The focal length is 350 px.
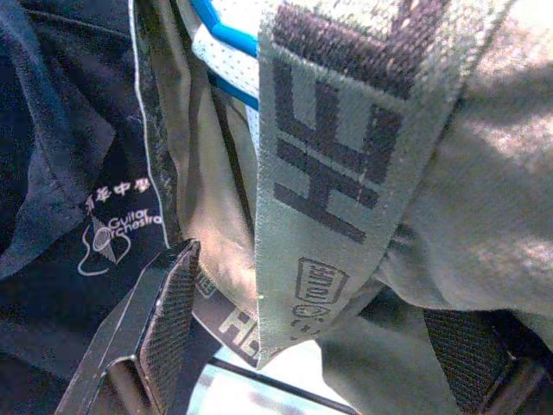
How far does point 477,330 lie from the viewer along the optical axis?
0.075m

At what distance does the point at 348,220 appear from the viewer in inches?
2.40

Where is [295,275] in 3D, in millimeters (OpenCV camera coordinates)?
(4, 16, 77)

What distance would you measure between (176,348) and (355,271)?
47mm

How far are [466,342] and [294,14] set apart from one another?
7.6cm

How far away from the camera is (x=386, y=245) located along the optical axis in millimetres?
61

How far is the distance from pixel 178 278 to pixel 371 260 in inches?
1.88

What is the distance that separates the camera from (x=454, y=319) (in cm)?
8.2

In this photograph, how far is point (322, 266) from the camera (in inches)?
2.76

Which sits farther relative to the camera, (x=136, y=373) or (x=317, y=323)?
(x=317, y=323)

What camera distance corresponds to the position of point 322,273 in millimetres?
72

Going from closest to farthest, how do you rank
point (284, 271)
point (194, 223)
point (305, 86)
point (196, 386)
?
point (305, 86) → point (284, 271) → point (194, 223) → point (196, 386)

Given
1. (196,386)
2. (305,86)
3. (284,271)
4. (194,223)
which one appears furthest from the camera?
(196,386)

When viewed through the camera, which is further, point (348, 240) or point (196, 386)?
point (196, 386)

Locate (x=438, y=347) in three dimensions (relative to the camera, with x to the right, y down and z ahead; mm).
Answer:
(42, 37, 88)

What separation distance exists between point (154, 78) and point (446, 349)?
100 mm

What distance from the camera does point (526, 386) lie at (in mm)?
68

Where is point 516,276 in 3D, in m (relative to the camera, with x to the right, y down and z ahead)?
(0.038, 0.012, 0.055)

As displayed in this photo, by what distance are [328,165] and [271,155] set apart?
0.035 ft

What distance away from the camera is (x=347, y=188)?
0.201ft

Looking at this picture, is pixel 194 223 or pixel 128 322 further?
pixel 194 223

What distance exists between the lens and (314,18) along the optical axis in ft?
0.164
